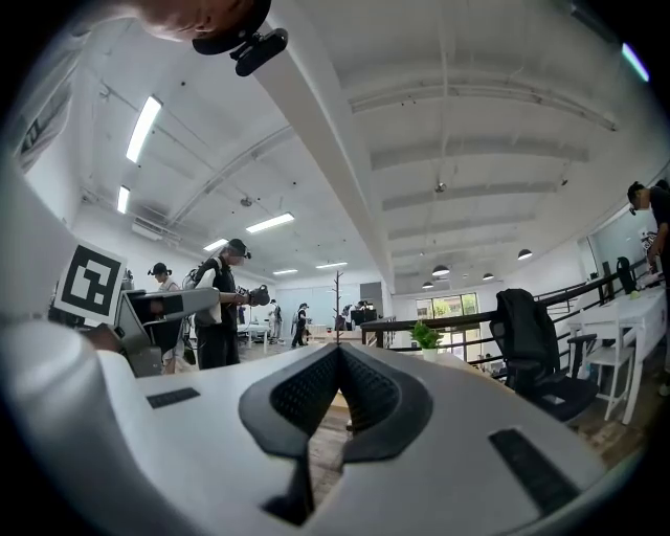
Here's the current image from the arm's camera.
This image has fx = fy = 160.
### Calculate the distance from the spot at pixel (479, 216) to the spot at pixel (356, 272). Answer in centimetres. Reply in plain English.
Between the spot at pixel (479, 216) and the spot at pixel (356, 272), the distance is 507 cm.

### Can you tell if the spot at pixel (479, 216) is closer to the camera than the spot at pixel (411, 276)?
Yep

### Give the depth of the spot at pixel (356, 272) relative to the camera. Answer in centimetres. Reply in plain English.
The range from the camera to the spot at pixel (356, 272) is 684 cm.

### Tell me how far into the scene the spot at pixel (302, 229) sits, measured from the camera. Answer in centimetres. Reply in plain English.
The distance from the camera to the spot at pixel (302, 229) is 491 cm.

### please estimate depth for the spot at pixel (425, 248)
Answer in centimetres. Reply in plain English.
The distance between the lens and the spot at pixel (425, 248) is 595 cm.

### The spot at pixel (378, 293) is how far from the camera in centimetres? Reply in plain English.
The camera depth at the spot at pixel (378, 293) is 637 cm.

### Compute the depth of the spot at pixel (445, 248) in camera coordinates. Answer in centimetres. Reply in plain English.
In camera coordinates, the spot at pixel (445, 248) has a depth of 571 cm.

